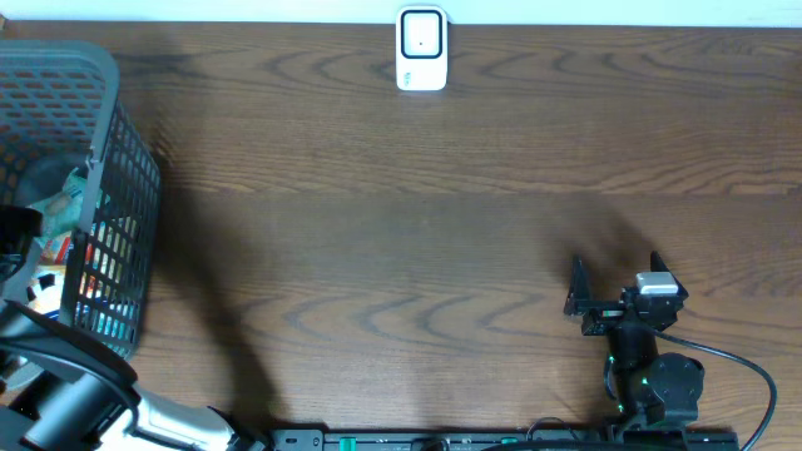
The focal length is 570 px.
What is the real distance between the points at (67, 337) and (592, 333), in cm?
59.1
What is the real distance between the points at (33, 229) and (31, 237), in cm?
1.0
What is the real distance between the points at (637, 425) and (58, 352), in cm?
57.6
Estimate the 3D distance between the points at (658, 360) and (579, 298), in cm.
12.4
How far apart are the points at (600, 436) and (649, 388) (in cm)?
13.6
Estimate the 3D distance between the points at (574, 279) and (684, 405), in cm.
21.7
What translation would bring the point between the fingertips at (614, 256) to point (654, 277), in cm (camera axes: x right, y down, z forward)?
5.1, 2.8, -0.7
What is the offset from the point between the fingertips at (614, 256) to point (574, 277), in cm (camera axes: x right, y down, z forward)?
-5.5, 2.8, -0.4
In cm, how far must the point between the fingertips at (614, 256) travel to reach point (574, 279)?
6.3
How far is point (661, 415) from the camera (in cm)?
59.2
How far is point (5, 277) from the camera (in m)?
0.680
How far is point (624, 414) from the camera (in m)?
0.676
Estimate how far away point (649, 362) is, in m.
0.603
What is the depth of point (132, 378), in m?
0.488
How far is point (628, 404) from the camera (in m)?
0.664
